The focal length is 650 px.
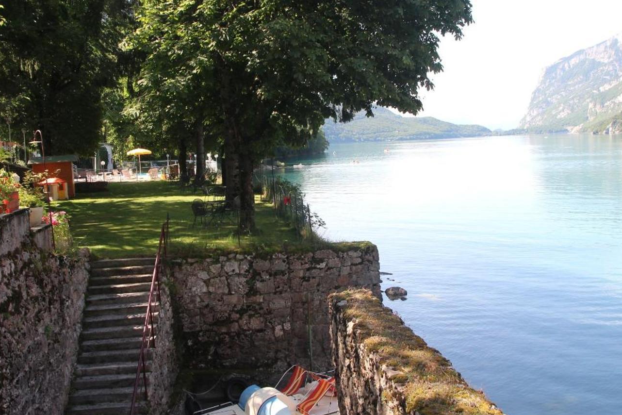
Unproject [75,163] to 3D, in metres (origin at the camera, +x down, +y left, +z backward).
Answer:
(-3.58, 19.26, -52.74)

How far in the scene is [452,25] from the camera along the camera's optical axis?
17.9m

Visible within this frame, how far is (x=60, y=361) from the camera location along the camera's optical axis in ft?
37.8

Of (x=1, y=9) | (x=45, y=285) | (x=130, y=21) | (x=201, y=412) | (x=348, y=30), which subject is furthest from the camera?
(x=130, y=21)

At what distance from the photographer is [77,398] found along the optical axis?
11729 mm

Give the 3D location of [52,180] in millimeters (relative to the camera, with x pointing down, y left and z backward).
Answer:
(-936, 9032, -22553)

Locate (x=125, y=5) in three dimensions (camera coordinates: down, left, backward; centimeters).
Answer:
(-770, 706, -2445)

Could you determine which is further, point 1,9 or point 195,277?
point 1,9

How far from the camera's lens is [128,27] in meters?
24.8

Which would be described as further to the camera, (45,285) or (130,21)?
(130,21)

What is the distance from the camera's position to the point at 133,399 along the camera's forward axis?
11.3m

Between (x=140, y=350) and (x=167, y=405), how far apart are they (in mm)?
2038

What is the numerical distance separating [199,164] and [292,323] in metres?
20.6

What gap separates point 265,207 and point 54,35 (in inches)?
411

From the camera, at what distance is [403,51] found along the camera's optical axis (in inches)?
657

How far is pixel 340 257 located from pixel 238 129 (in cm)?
553

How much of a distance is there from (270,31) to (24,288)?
8.27m

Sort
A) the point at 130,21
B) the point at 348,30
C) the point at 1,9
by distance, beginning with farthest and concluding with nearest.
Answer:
1. the point at 130,21
2. the point at 1,9
3. the point at 348,30

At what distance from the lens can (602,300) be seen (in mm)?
25446

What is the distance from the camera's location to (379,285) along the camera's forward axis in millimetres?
16954

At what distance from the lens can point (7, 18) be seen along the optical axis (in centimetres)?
2082

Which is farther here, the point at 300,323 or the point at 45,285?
the point at 300,323

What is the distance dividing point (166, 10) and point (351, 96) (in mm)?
6191
